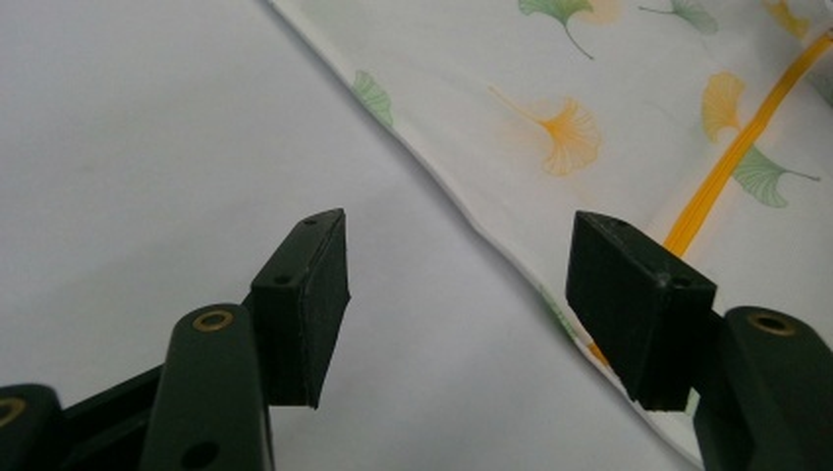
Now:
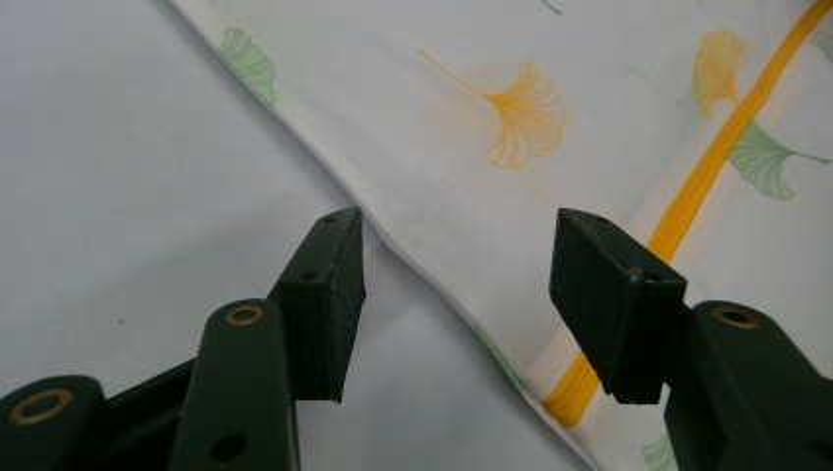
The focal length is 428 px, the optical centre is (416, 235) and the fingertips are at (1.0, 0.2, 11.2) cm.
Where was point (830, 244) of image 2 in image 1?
[820, 245]
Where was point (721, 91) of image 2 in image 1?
[726, 120]
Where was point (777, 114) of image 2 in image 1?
[773, 140]
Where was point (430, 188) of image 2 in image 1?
[502, 188]
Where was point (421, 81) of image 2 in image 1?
[492, 110]
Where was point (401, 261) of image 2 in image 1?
[485, 241]
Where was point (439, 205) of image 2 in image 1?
[509, 201]
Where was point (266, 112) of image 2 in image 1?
[385, 131]
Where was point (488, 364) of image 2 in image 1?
[548, 316]
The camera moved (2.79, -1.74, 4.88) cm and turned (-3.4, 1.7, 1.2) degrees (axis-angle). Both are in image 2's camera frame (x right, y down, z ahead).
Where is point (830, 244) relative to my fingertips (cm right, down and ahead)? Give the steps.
In image 1: (820, 245)
Lens distortion: small
Corrected for the turn = (820, 245) rotated by (3.4, -1.7, -1.2) degrees = (797, 212)
Parallax in x = 797 - 830 = -33 px
Pixels from centre = 797 - 416 = 381 px
Depth = (focal length * move right - pixels from centre * move ahead) / parallax = (428 * 2.79 - 381 * 4.88) / (-33) = (1194.12 - 1859.28) / (-33) = -665.16 / (-33) = 20.2 cm
Right of the camera ≈ 19.7 cm
Down from the camera ≈ 0.4 cm
From the fingertips = (right, down, depth) - fingertips = (19.7, 0.4, 20.2) - (1.0, 0.2, 11.2) = (18.7, 0.2, 9.0) cm
If I closed now, would that point be between the fingertips? no
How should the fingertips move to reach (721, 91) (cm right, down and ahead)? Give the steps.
In image 1: (726, 120)
Lens distortion: small
Corrected for the turn = (726, 120) rotated by (3.4, -1.7, -1.2) degrees = (710, 89)
Parallax in x = 710 - 721 = -11 px
Pixels from centre = 710 - 416 = 294 px
Depth = (focal length * move right - pixels from centre * move ahead) / parallax = (428 * 2.79 - 294 * 4.88) / (-11) = (1194.12 - 1434.72) / (-11) = -240.6 / (-11) = 21.9 cm
Right of the camera ≈ 15.8 cm
Down from the camera ≈ -7.5 cm
From the fingertips = (right, down, depth) - fingertips = (15.8, -7.5, 21.9) - (1.0, 0.2, 11.2) = (14.8, -7.7, 10.7) cm
If I closed now, would that point be between the fingertips? no
